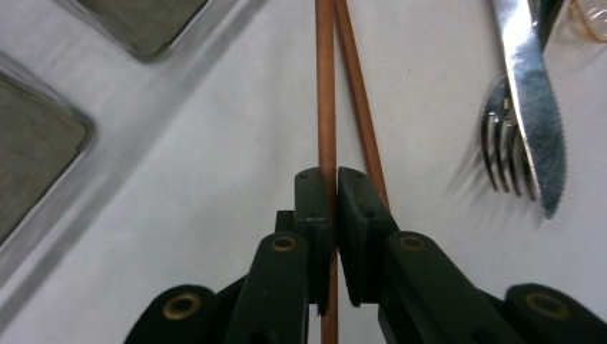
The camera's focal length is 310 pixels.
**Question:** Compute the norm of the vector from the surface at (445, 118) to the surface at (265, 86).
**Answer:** 3 inches.

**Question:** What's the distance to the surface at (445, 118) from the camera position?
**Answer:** 6 inches.

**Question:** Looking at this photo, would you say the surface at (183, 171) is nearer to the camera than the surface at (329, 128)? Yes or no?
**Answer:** No.

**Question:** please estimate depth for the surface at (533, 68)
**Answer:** 5 inches.

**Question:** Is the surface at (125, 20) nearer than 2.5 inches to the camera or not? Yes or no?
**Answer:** No.

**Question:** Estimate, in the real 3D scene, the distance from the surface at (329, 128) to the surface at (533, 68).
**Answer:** 4 inches.

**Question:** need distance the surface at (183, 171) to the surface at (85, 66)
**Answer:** 3 inches.

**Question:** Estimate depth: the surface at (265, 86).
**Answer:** 6 inches.

